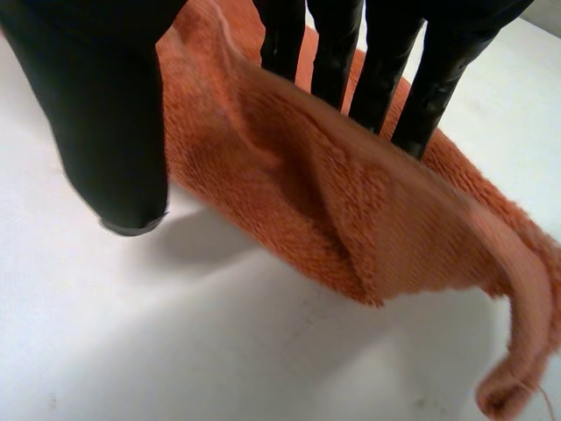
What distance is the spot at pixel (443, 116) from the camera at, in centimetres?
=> 25 cm
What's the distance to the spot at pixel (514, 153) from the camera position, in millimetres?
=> 234 mm
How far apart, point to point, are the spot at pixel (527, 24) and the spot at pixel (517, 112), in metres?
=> 0.30 m
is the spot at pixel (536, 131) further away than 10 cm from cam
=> Yes
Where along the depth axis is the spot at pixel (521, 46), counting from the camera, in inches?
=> 16 in
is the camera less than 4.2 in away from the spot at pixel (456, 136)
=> No
